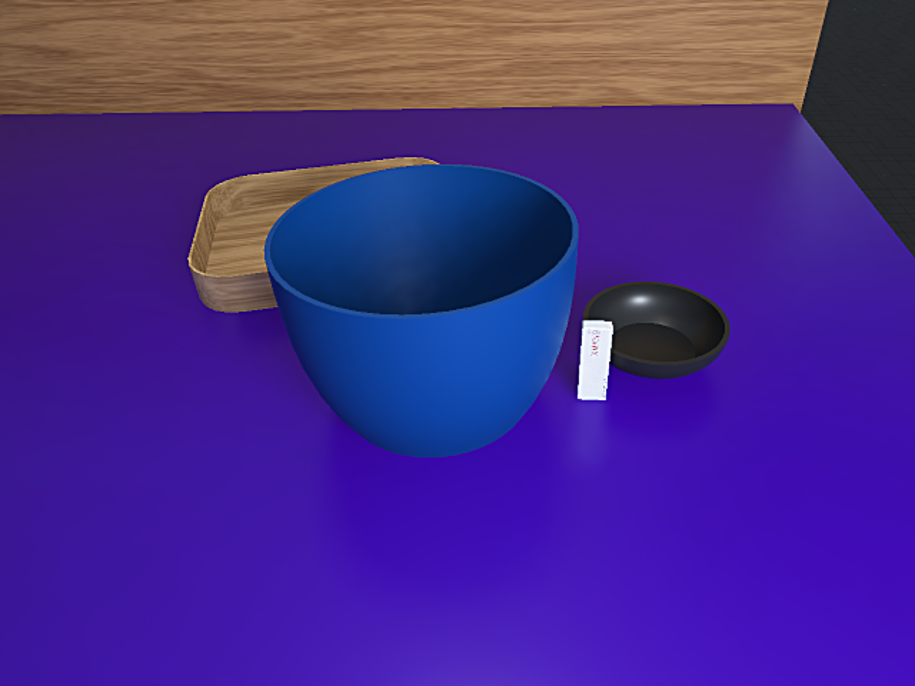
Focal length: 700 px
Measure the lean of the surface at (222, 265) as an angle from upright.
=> 90 degrees
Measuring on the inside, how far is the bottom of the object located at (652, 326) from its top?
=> 2.2 cm
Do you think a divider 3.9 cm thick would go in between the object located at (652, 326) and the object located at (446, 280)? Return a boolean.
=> false
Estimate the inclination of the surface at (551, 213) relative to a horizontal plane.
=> 89 degrees
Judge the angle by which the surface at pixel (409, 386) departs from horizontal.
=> 85 degrees
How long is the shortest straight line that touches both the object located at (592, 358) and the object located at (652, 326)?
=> 0.3 cm
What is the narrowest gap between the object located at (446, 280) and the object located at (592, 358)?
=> 0.9 cm
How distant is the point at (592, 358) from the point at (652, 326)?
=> 8.4 cm
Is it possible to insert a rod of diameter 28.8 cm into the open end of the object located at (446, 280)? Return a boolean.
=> false
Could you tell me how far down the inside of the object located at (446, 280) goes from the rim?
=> 10.8 cm
